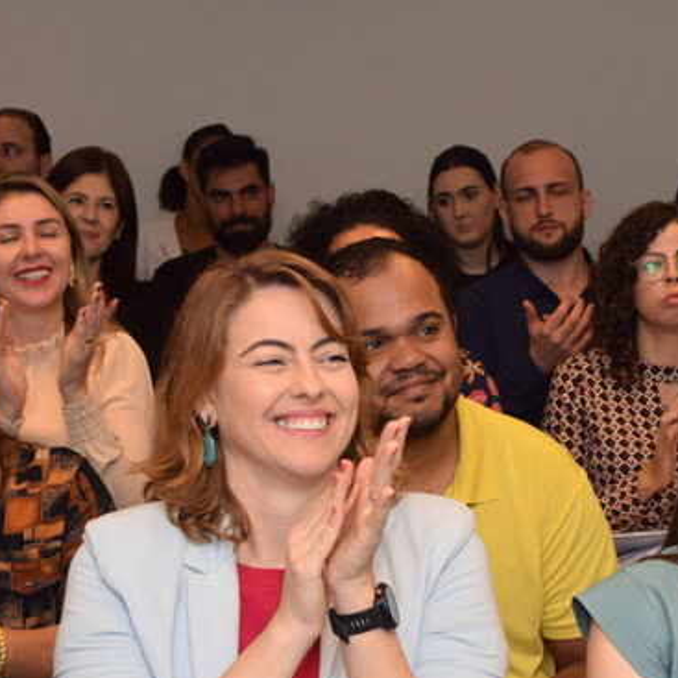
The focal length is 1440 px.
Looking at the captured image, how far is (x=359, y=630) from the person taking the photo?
165 centimetres

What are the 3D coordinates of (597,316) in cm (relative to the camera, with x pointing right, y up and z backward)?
(65, 6, -358)

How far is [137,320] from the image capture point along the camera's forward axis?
4.28m

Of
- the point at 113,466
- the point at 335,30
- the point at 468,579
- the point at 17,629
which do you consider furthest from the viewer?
the point at 335,30

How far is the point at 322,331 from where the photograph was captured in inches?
78.0

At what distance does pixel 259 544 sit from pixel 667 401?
5.63 feet

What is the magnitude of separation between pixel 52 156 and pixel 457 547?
13.3 feet

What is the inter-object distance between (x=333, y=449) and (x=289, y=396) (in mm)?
93

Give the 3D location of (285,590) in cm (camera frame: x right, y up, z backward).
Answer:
(-6, -29, -167)

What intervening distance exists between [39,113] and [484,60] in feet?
6.00

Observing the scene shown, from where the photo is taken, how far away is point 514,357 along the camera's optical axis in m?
3.94

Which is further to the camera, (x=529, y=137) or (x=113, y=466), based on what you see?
(x=529, y=137)

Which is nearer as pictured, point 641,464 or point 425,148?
point 641,464

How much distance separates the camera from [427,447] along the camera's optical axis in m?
2.45

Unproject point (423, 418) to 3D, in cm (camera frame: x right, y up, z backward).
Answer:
(14, -13, -243)

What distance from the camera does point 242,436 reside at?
195 cm

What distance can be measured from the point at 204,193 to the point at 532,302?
141 centimetres

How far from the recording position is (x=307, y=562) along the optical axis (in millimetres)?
1648

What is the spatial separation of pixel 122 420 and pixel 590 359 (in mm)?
1142

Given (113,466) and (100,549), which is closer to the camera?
(100,549)

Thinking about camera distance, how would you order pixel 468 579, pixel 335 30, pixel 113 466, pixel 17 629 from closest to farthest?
pixel 468 579, pixel 17 629, pixel 113 466, pixel 335 30

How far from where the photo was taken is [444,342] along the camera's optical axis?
2.55 meters

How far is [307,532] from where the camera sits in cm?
168
